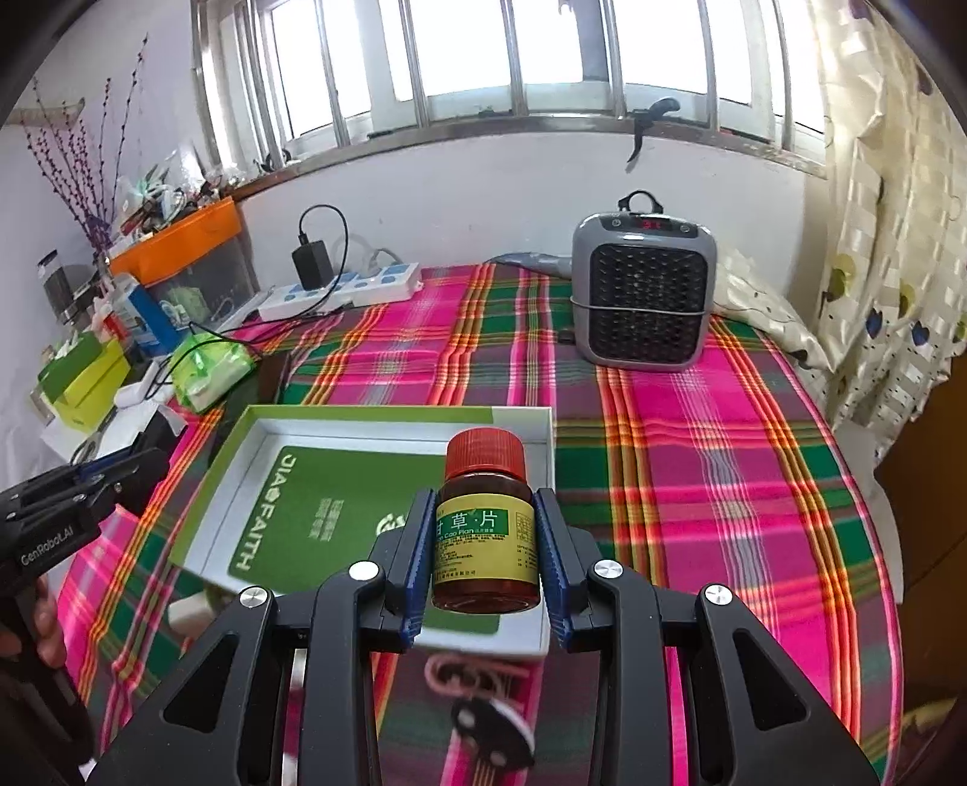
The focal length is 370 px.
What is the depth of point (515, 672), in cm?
15.0
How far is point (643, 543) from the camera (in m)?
0.194
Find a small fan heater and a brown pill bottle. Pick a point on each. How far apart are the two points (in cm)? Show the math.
Small fan heater: at (642, 271), depth ≈ 24.4 cm
Brown pill bottle: at (485, 560), depth ≈ 8.9 cm
Gap in the image plane ≈ 18.2 cm
Depth gap = 24.4 − 8.9 = 15.5 cm
Straight-line distance = √(gap in the image plane² + depth gap²) = √(18.2² + 15.5²) = 23.9 cm
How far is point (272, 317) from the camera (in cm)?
49.3
